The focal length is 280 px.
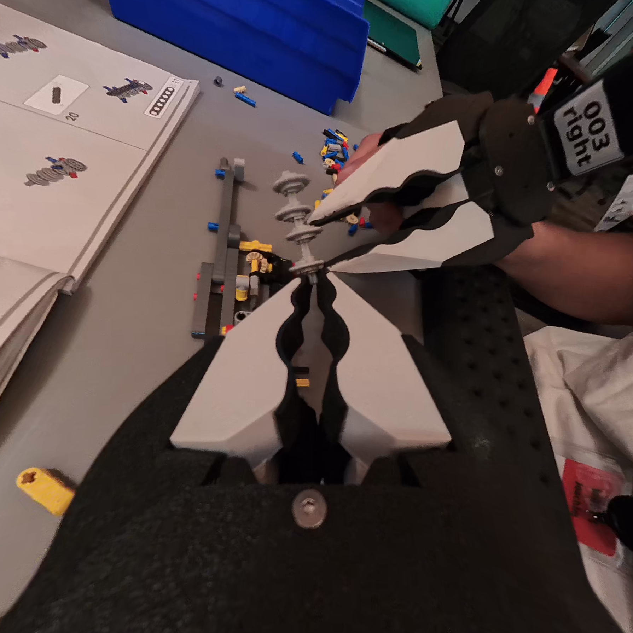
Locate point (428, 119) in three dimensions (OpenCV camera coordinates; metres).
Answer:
(0.058, -0.104, 0.148)

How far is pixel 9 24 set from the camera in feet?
0.788

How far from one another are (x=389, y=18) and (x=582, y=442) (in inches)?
44.23

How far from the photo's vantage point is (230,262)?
199mm

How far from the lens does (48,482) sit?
11.6 cm

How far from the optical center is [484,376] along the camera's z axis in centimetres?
21.7

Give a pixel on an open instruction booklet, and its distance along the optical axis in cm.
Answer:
[66, 155], 19.8 cm

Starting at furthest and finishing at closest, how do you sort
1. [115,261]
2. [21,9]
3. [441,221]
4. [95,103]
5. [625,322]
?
[625,322] → [21,9] → [95,103] → [115,261] → [441,221]

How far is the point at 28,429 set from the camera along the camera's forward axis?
0.419 ft

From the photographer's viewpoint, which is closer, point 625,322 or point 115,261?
point 115,261

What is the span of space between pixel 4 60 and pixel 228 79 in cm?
19.9

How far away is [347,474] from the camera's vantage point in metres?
0.167

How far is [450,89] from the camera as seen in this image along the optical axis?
0.736m

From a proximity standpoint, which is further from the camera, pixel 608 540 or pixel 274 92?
pixel 274 92

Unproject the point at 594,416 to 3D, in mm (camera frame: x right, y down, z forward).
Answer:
(228, 82, 238)

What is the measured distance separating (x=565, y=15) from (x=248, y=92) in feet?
3.423

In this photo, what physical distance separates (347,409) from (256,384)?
1.01 inches

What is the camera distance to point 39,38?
245 mm
